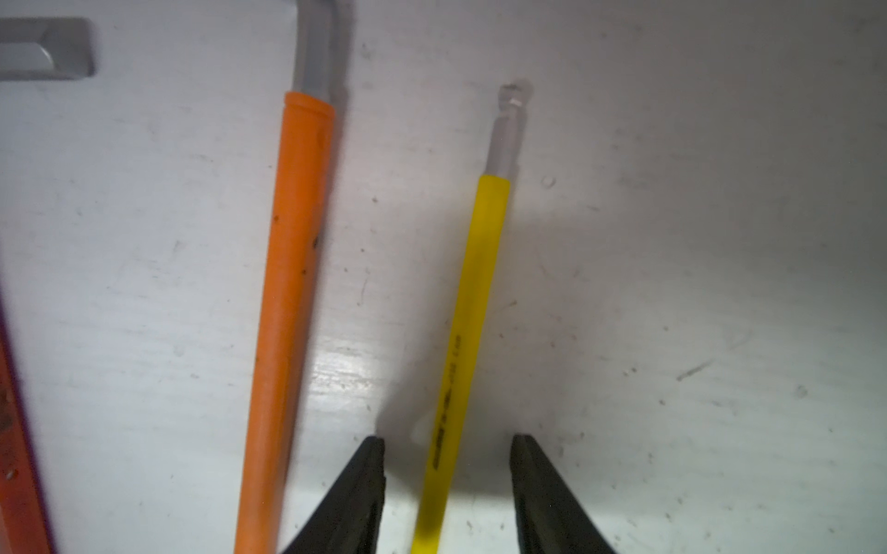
> how far left right up down to get on the orange-sleeved steel hex key near (306, 133)
1.2 inches left and 3.3 inches up
> how much further forward from the fingertips to the orange-sleeved steel hex key near (306, 133)
roughly 0.5 inches
